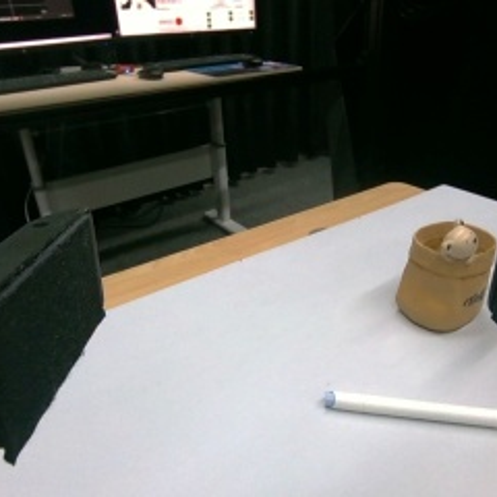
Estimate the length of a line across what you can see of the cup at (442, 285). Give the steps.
Actual span ≈ 10.4 cm
Endpoints: (429, 330), (463, 221)
Span in the image = √((463 - 429)² + (330 - 221)²) = 114 px
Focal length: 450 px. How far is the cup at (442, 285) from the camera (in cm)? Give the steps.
Distance = focal length × actual span / span in the image = 450 × 10.4 / 114 = 41.1 cm
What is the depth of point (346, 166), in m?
1.711
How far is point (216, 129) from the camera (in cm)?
193.2
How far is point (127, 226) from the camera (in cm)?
222.6
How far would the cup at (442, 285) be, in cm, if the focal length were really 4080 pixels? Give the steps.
Distance = focal length × actual span / span in the image = 4080 × 10.4 / 114 = 372.2 cm
